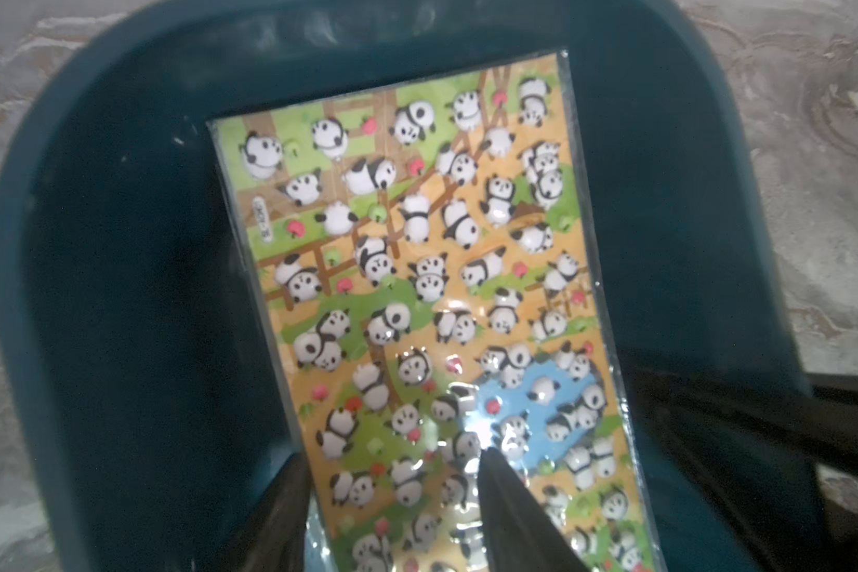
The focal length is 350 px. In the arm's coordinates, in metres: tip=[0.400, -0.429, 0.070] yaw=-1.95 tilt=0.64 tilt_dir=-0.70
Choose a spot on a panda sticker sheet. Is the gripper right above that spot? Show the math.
Panda sticker sheet: at (416, 239)
Where the gripper would land: (395, 464)
Error right in the image ~ 0.003 m
Error up in the image ~ 0.056 m
Image right, in the arm's axes = (cos(yaw), sin(yaw)) = (cos(-1.95), sin(-1.95)) = (-0.370, -0.929)
Image up, in the arm's axes = (-sin(yaw), cos(yaw)) = (0.929, -0.370)
Move = error right * image right + error up * image up = 0.003 * (-0.370, -0.929) + 0.056 * (0.929, -0.370) = (0.051, -0.024) m
Target = tip + move = (0.400, -0.429) + (0.051, -0.024) = (0.451, -0.453) m
Length of the move = sqrt(0.051**2 + (-0.024)**2) = 0.056 m
Lined up (within 0.02 m)? 0.056 >= 0.02, so no
